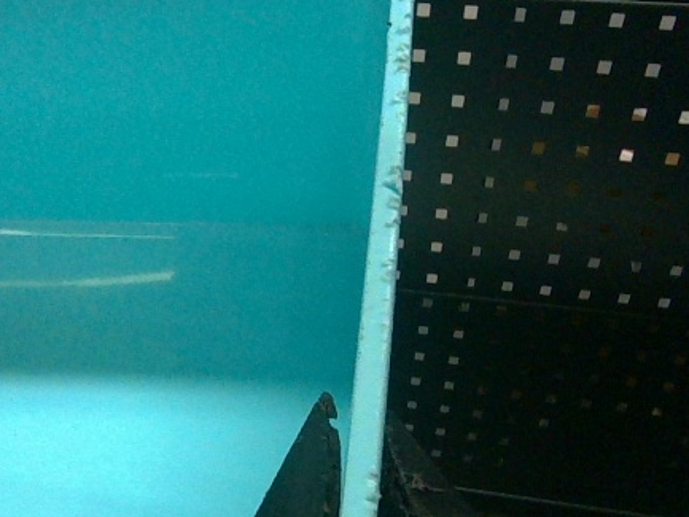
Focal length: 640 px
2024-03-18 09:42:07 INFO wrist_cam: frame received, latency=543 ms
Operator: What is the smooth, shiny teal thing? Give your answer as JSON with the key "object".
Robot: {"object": "flat panel or sheet with a pale, rough edge"}
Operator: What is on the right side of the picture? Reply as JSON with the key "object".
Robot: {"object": "black panel with rows of small square holes"}
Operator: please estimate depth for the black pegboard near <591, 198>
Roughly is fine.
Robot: about 22 in
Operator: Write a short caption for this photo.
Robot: Gripper at the edge of a teal panel
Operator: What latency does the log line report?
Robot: The log line reports a latency of 543 ms.
